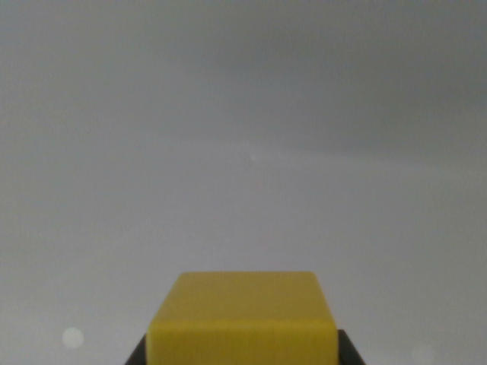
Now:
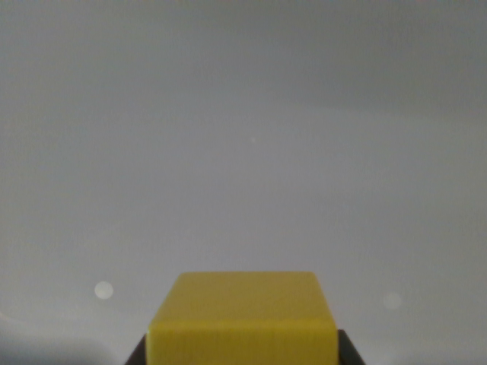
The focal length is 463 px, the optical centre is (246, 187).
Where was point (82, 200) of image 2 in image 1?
[47, 229]
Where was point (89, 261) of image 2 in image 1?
[55, 303]
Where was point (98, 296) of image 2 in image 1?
[66, 346]
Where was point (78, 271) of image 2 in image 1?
[42, 315]
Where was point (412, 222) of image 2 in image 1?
[447, 259]
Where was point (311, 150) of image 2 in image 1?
[324, 171]
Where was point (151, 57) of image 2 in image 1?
[131, 57]
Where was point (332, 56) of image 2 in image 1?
[350, 57]
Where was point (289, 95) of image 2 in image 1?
[298, 104]
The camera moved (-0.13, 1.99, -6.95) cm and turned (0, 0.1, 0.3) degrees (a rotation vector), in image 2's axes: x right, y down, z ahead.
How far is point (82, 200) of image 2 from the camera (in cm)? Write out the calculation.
In image 1: (47, 229)
Lens distortion: small
Corrected for the turn = (47, 229) rotated by (0, -0.1, -0.3) degrees = (46, 230)
Disparity in x = 46 - 82 = -36 px
Pixels from centre = 46 - 246 = -200 px
Depth = (focal length × move right - pixels from centre × move ahead) / disparity = (463 × (-0.13) - (-200) × (-6.95)) / (-36) = (-60.19 - 1390) / (-36) = -1450.19 / (-36) = 40.3 cm
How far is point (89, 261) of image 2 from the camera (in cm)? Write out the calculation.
In image 1: (55, 303)
Lens distortion: small
Corrected for the turn = (55, 303) rotated by (0, -0.1, -0.3) degrees = (55, 304)
Disparity in y = 304 - 261 = 43 px
Pixels from centre = 304 - 187 = 117 px
Depth = (focal length × move down - pixels from centre × move ahead) / disparity = (463 × 1.99 - 117 × (-6.95)) / 43 = (921.37 - (-813.15)) / 43 = 1734.52 / 43 = 40.3 cm
